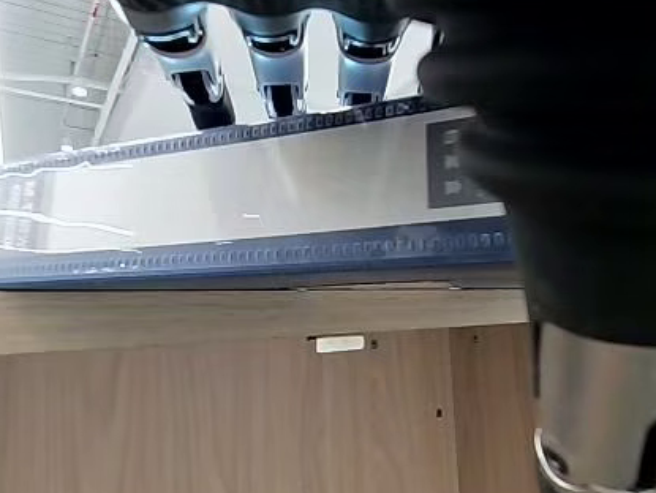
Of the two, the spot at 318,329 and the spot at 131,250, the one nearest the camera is the spot at 131,250.
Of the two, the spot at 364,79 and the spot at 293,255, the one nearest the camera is the spot at 293,255.
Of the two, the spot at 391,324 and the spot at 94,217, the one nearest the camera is the spot at 94,217.
